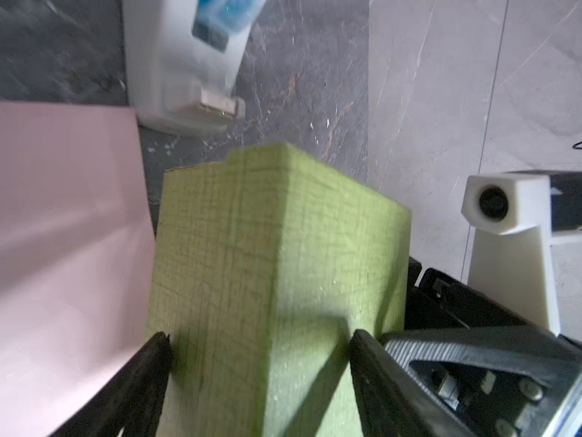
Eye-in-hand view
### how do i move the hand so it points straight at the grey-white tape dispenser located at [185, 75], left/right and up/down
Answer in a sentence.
You point straight at the grey-white tape dispenser located at [185, 75] after moving 1.4 inches left and 3.5 inches up.

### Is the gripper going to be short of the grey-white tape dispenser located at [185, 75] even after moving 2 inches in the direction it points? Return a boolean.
True

